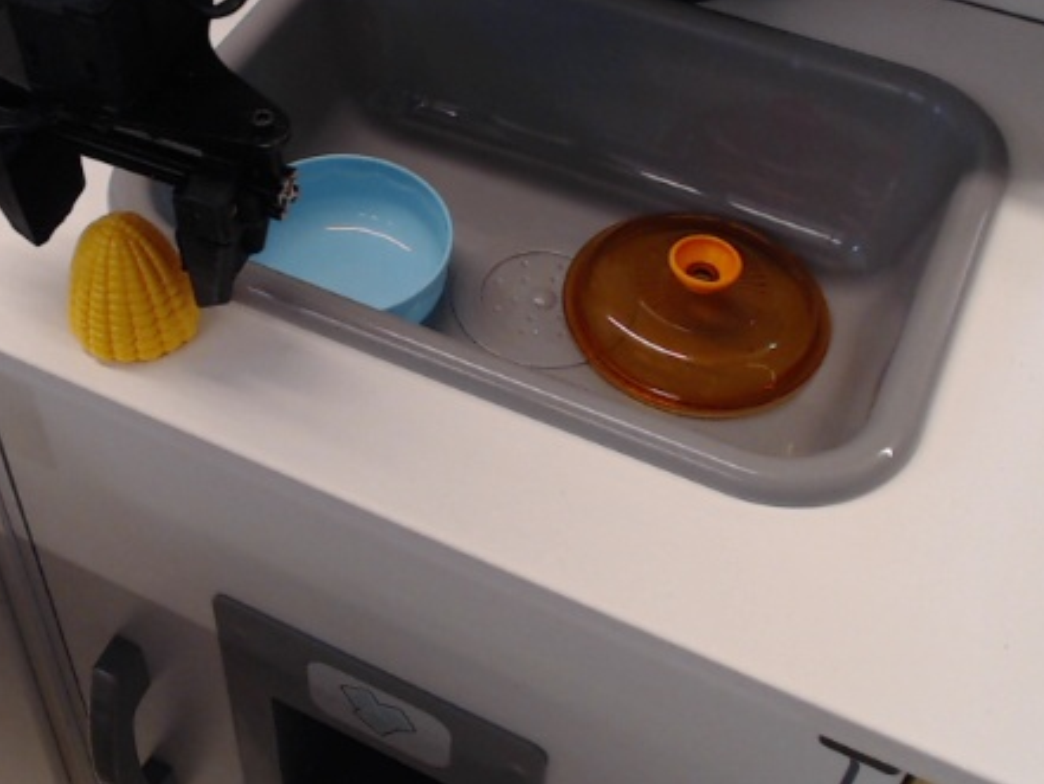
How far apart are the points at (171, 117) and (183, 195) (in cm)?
2.0
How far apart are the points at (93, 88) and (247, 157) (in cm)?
4.1
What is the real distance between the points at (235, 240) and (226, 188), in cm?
1.8
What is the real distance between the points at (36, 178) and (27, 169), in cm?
0.7
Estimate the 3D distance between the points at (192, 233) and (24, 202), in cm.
5.8
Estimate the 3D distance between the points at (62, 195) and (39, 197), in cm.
1.3
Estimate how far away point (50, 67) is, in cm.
33.7
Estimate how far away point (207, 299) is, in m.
0.39
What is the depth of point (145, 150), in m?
0.36
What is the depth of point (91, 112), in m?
0.34
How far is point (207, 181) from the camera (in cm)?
34.8
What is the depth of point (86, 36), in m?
0.32
